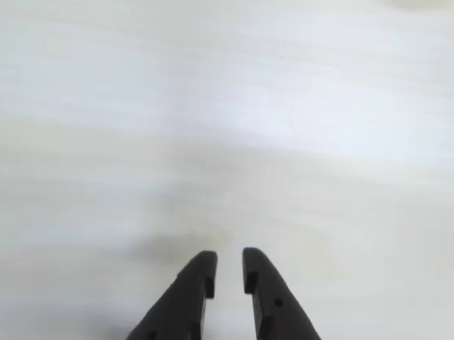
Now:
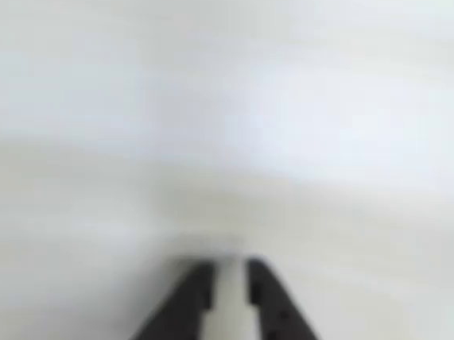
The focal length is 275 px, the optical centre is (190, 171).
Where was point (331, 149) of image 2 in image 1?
[282, 158]
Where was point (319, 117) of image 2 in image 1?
[272, 133]
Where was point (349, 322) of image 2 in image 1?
[300, 292]
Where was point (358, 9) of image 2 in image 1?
[301, 51]
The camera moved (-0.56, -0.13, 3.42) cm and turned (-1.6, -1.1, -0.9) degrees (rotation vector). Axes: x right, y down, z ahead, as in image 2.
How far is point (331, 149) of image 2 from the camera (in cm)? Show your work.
In image 1: (282, 158)
Lens distortion: small
Without the rotation = (282, 158) rotated by (1.6, 1.1, 0.9) degrees = (288, 152)
Parallax in x = 288 - 331 = -43 px
Pixels from centre = 288 - 190 = 98 px
Depth = (focal length × move right - pixels from centre × move ahead) / parallax = (275 × (-0.56) - 98 × 3.42) / (-43) = (-154 - 335.16) / (-43) = -489.16 / (-43) = 11.4 cm
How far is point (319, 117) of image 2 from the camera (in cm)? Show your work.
In image 1: (272, 133)
Lens distortion: small
Without the rotation = (272, 133) rotated by (1.6, 1.1, 0.9) degrees = (279, 126)
Parallax in x = 279 - 319 = -40 px
Pixels from centre = 279 - 190 = 89 px
Depth = (focal length × move right - pixels from centre × move ahead) / parallax = (275 × (-0.56) - 89 × 3.42) / (-40) = (-154 - 304.38) / (-40) = -458.38 / (-40) = 11.5 cm
